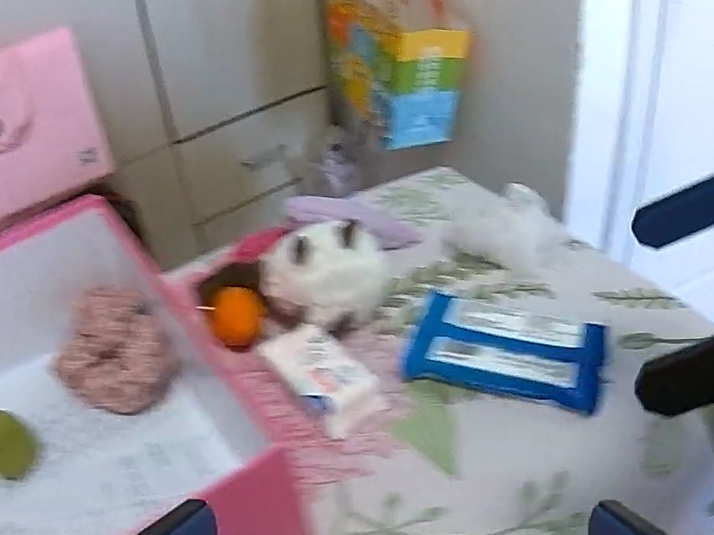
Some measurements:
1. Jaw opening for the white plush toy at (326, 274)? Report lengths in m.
about 0.087 m
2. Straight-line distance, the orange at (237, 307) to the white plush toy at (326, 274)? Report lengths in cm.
about 6.8 cm
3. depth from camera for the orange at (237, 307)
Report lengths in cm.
about 41.8 cm
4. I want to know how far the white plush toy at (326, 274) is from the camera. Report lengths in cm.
about 40.3 cm
